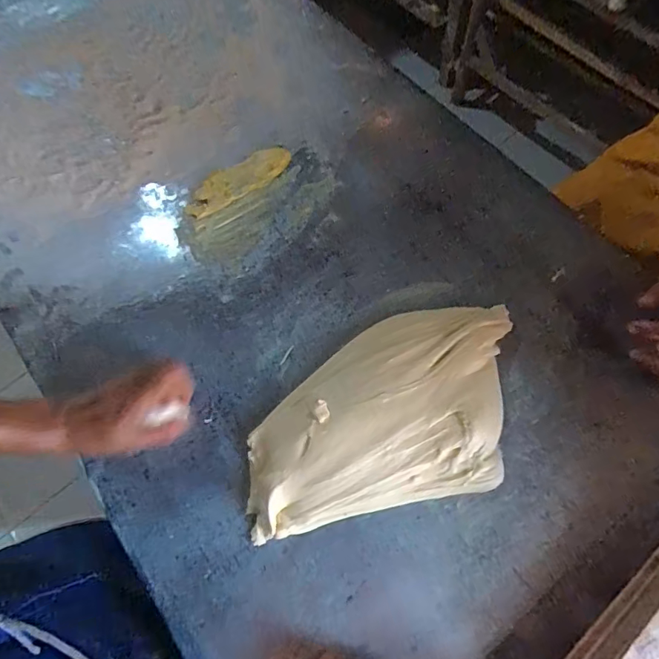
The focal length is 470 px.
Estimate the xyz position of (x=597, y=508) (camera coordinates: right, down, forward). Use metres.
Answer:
(0.257, 0.172, 0.449)

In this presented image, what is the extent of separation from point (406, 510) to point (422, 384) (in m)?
0.123

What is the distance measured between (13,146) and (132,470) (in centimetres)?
55.8

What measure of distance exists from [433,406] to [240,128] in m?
0.452

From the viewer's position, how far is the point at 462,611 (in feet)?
1.358

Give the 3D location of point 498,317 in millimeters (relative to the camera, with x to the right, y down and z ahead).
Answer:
(186, -13, 515)

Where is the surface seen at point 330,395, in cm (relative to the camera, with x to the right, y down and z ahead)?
(0.1, 6.5, 46.4)

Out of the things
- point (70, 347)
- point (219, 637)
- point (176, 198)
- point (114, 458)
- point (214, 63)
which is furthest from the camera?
point (214, 63)

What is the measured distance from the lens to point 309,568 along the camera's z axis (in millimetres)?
434

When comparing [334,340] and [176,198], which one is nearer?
[334,340]

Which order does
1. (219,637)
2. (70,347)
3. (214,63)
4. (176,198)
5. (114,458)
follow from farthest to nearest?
(214,63) → (176,198) → (70,347) → (114,458) → (219,637)

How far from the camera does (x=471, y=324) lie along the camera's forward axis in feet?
1.655

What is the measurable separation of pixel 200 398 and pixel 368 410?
0.601ft

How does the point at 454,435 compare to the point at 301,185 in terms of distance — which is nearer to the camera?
the point at 454,435

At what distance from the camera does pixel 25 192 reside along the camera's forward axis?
0.679 m

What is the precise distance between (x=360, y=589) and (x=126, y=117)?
2.380 ft

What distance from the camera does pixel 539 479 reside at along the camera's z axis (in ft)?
1.498

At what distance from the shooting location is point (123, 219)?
592 mm

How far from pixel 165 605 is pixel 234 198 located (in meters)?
0.456

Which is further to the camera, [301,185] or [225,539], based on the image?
[301,185]

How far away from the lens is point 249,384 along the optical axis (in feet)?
1.662

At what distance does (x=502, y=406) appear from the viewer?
1.566 feet

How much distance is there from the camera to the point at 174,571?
1.427 ft
